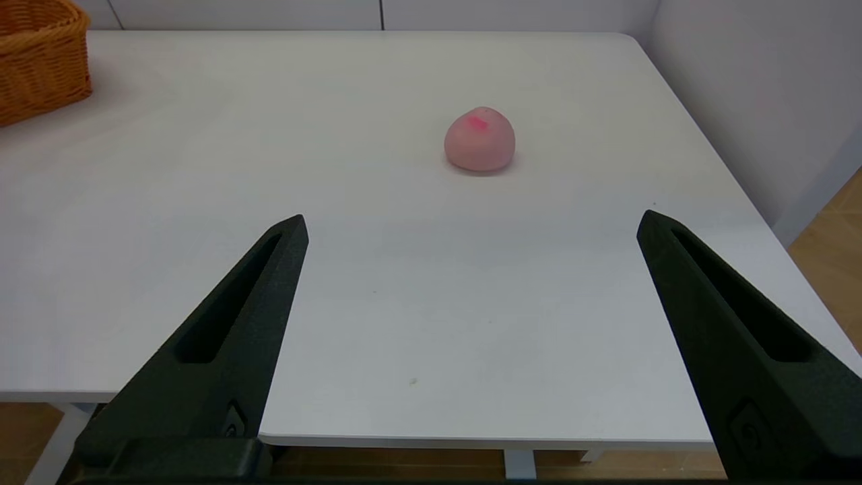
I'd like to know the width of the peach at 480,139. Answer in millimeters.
Around 62 millimeters
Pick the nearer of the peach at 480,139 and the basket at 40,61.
The peach
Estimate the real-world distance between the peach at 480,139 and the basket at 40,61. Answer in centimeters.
Around 45.0 centimeters
